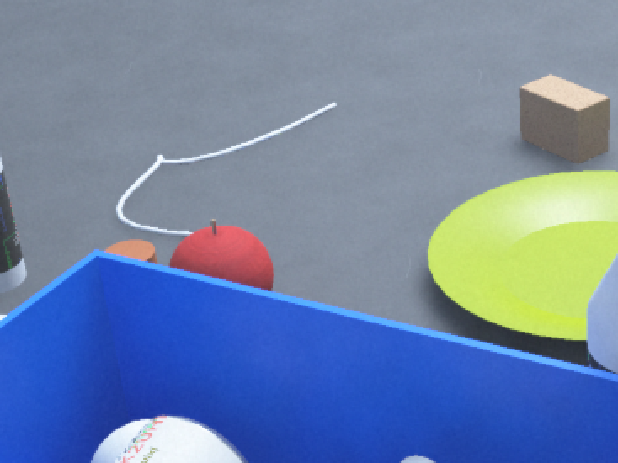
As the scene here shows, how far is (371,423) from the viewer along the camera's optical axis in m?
0.773

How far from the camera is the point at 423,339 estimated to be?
0.726m

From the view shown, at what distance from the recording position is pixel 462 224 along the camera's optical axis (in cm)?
103.1

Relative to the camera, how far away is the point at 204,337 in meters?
0.811

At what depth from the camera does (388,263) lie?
1.026 m

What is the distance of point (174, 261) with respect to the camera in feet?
3.129

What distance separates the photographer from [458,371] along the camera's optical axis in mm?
723

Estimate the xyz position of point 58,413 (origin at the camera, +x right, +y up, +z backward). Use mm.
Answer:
(-138, -100, -822)

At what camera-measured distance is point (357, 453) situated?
31.08 inches

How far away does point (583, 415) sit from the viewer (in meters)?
0.694
